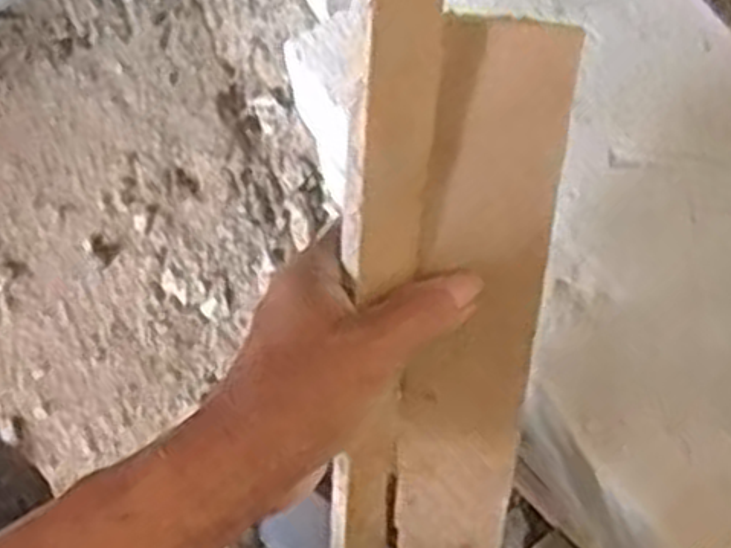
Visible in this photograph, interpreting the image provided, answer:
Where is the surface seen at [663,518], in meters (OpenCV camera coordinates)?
(0.135, 0.111, 0.488)

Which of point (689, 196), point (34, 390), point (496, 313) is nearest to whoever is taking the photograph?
point (496, 313)

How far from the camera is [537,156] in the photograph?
0.402m

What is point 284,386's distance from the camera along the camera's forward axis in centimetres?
38.7

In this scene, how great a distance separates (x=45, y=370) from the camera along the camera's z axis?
2.481ft

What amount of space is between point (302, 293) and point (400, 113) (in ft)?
0.246

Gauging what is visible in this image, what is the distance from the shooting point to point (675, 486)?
0.493 metres

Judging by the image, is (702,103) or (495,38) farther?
(702,103)

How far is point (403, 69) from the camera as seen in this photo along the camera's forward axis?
37.4 centimetres

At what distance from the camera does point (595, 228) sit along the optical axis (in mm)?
539

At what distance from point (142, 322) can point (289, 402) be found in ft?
1.316

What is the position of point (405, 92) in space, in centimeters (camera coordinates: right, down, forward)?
(1.4, -6.3, 38.1)

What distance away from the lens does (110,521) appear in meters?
0.363

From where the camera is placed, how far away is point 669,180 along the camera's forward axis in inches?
21.13

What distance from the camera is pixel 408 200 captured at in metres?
0.408

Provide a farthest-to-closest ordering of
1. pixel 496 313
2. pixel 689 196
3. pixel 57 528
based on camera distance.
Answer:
pixel 689 196, pixel 496 313, pixel 57 528

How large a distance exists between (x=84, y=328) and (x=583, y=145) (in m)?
0.384

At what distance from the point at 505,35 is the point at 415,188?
0.208 ft

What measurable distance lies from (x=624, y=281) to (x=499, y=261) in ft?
0.422

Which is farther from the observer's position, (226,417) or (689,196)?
(689,196)

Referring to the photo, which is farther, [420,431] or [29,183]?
[29,183]

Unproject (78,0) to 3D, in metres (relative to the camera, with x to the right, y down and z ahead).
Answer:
(-0.214, -0.205, 0.849)

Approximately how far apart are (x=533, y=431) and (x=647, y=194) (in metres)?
0.144
